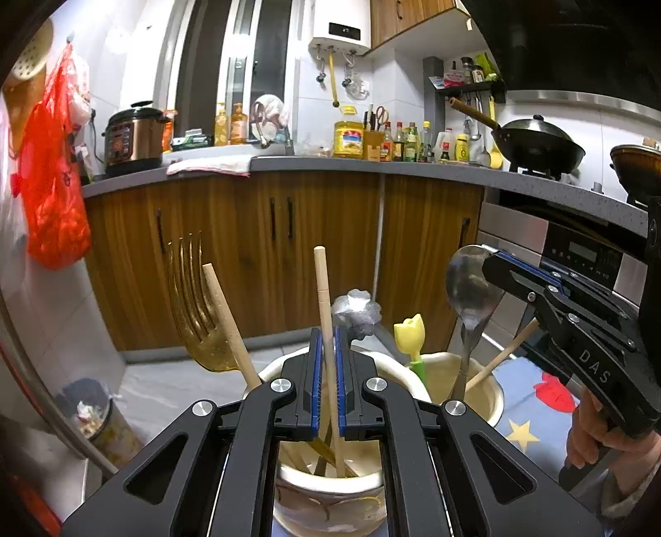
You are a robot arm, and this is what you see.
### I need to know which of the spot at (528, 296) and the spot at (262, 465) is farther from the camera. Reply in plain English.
In terms of distance to the camera, between the spot at (528, 296) and the spot at (262, 465) the larger belongs to the spot at (528, 296).

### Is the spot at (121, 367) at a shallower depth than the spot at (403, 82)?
Yes.

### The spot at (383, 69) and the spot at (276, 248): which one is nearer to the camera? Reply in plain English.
Checking the spot at (383, 69) against the spot at (276, 248), the one with less depth is the spot at (276, 248).

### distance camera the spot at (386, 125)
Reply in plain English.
The spot at (386, 125) has a depth from the camera of 115.9 centimeters.

